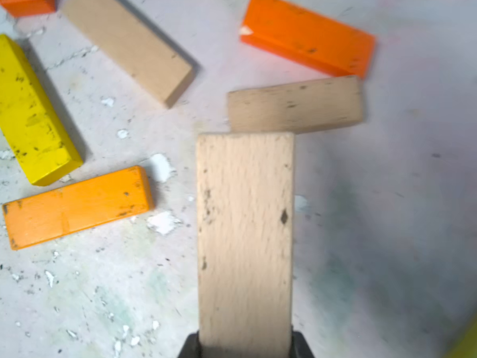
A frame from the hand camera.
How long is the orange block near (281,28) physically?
89 mm.
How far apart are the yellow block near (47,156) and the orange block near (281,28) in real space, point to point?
171 mm.
